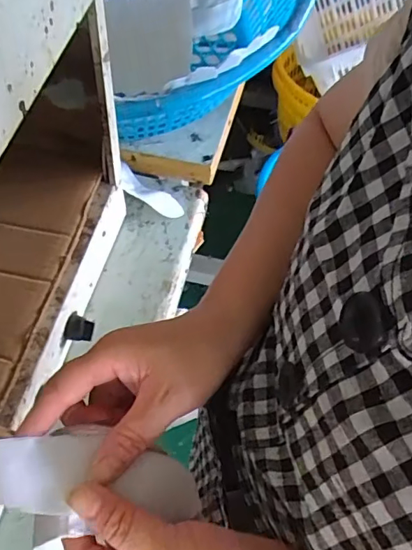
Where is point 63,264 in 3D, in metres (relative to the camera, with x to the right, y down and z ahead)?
(-0.156, -0.010, 0.530)

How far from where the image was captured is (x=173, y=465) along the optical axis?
28.8cm

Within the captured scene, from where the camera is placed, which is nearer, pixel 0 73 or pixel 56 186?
pixel 0 73

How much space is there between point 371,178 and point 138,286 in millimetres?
437

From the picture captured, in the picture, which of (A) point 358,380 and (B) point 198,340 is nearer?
(A) point 358,380

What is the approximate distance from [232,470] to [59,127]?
1.432 feet

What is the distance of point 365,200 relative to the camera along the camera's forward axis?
0.224m

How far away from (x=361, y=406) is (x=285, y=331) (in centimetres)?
6.6

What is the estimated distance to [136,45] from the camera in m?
0.853

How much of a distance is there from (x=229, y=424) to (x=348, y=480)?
16.6 cm

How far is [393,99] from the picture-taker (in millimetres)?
224

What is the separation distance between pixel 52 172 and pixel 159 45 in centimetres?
39.9

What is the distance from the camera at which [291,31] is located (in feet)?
2.035

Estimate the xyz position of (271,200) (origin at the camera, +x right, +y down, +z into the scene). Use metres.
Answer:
(0.049, -0.055, 0.385)

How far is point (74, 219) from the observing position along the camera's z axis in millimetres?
557

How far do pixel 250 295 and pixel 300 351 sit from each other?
94mm

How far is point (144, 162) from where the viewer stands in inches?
28.74

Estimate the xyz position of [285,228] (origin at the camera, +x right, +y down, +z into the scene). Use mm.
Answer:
(57, -33, 368)

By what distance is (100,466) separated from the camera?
260 millimetres

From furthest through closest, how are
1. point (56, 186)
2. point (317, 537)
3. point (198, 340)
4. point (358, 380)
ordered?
point (56, 186), point (198, 340), point (317, 537), point (358, 380)

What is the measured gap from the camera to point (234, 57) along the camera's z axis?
0.583 meters

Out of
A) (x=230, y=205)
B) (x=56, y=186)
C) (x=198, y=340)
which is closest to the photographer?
(x=198, y=340)

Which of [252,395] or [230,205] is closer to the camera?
[252,395]
